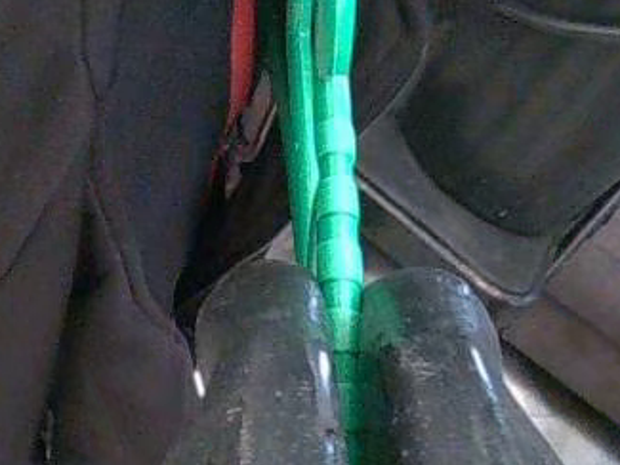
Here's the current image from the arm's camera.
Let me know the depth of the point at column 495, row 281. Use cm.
78.3 cm
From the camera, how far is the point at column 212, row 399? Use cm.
6.6 cm
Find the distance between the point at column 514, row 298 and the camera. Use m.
0.781 m
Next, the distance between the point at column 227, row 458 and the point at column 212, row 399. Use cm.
0.8 cm
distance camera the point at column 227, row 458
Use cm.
6.0 cm
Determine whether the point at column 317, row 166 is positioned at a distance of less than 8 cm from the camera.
no
